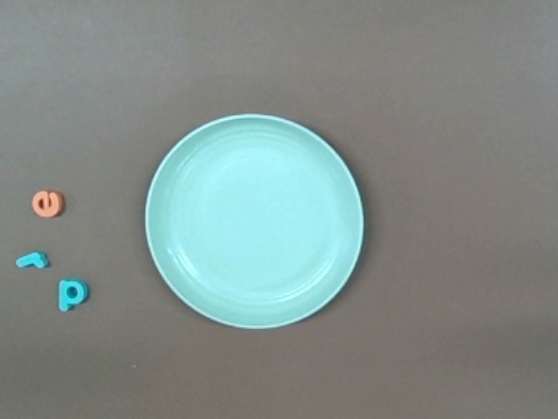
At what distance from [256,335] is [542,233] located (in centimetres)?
29.5

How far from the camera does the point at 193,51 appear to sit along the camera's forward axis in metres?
0.572

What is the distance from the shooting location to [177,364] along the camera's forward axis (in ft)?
2.031

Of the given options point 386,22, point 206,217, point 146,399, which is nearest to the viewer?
point 386,22

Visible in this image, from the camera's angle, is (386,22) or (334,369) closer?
(386,22)

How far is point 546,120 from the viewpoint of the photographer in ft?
1.801

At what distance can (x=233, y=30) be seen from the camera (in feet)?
1.856

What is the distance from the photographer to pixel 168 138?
1.922 feet

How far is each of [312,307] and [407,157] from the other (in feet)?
0.547

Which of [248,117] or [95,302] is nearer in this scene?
[248,117]

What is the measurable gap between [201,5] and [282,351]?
0.335 meters

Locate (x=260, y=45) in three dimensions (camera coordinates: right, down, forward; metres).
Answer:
(-0.016, -0.149, 0.565)

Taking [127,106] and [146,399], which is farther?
[146,399]

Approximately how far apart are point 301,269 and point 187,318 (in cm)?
12.5

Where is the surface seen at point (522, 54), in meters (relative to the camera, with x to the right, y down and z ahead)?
(0.221, -0.141, 0.543)

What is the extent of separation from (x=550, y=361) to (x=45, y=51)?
566 mm

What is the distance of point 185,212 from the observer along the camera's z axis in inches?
23.12

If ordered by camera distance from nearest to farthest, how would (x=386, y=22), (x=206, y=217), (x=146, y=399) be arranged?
(x=386, y=22) → (x=206, y=217) → (x=146, y=399)

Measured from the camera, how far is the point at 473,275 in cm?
57.6

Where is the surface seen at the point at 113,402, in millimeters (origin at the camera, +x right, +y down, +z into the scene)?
(-169, 198, 632)

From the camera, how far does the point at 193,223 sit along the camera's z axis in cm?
58.9

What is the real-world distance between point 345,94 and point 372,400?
303 mm

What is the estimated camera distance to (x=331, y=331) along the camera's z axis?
0.598 meters
